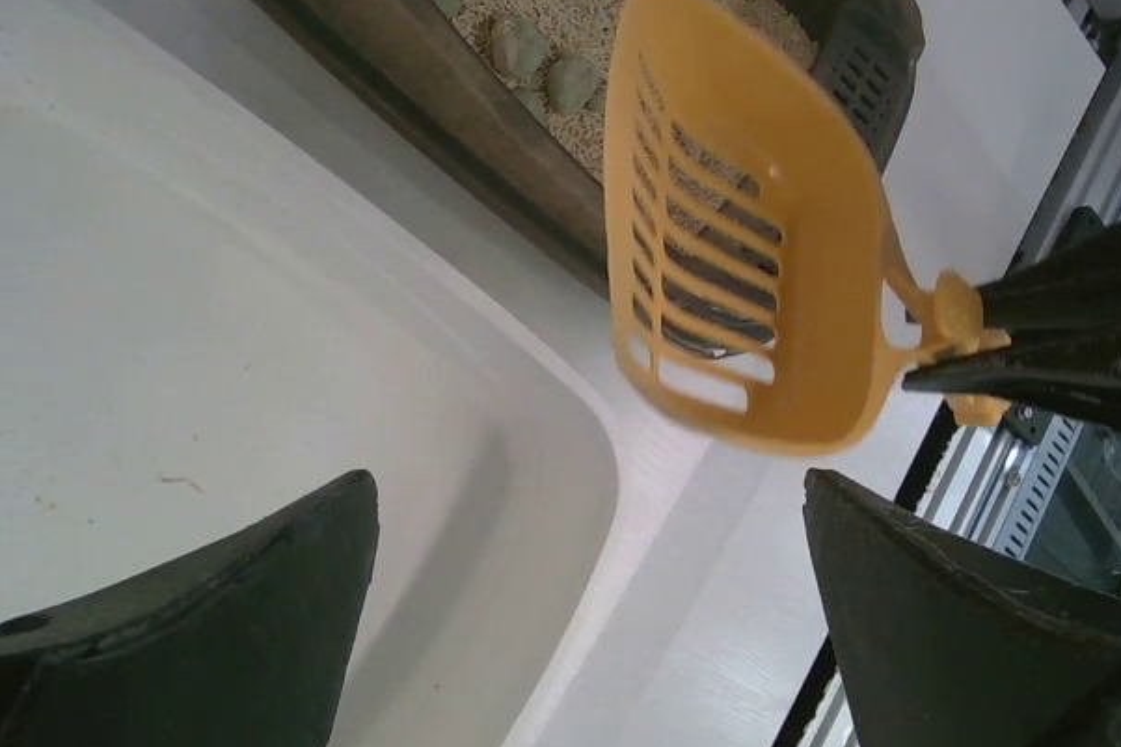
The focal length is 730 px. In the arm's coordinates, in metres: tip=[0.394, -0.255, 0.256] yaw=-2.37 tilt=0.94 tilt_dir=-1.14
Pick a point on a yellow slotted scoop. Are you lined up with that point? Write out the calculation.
Yellow slotted scoop: at (753, 243)
Spot straight below the gripper: (401, 433)
Gap right in the picture ≈ 0.073 m
Gap up in the picture ≈ 0.064 m
Picture right, in the arm's axes = (cos(yaw), sin(yaw)) = (cos(-2.37), sin(-2.37)) = (-0.717, -0.697)
Picture up, in the arm's axes = (-sin(yaw), cos(yaw)) = (0.697, -0.717)
Move = gap right × picture right + gap up × picture up = 0.073 × (-0.717, -0.697) + 0.064 × (0.697, -0.717) = (-0.008, -0.097) m
Target = tip + move = (0.394, -0.255) + (-0.008, -0.097) = (0.386, -0.352) m
Distance to move = √((-0.008)² + (-0.097)²) = 0.097 m
Lined up (within 0.02 m)? 0.097 ≥ 0.02, so no
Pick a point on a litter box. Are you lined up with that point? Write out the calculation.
Litter box: at (356, 6)
Spot straight below the gripper: (401, 433)
Gap right in the picture ≈ -0.028 m
Gap up in the picture ≈ 0.167 m
Picture right, in the arm's axes = (cos(yaw), sin(yaw)) = (cos(-2.37), sin(-2.37)) = (-0.717, -0.697)
Picture up, in the arm's axes = (-sin(yaw), cos(yaw)) = (0.697, -0.717)
Move = gap right × picture right + gap up × picture up = -0.028 × (-0.717, -0.697) + 0.167 × (0.697, -0.717) = (0.136, -0.100) m
Target = tip + move = (0.394, -0.255) + (0.136, -0.100) = (0.530, -0.355) m
Distance to move = √(0.136² + (-0.100)²) = 0.169 m
Lined up (within 0.02 m)? 0.169 ≥ 0.02, so no
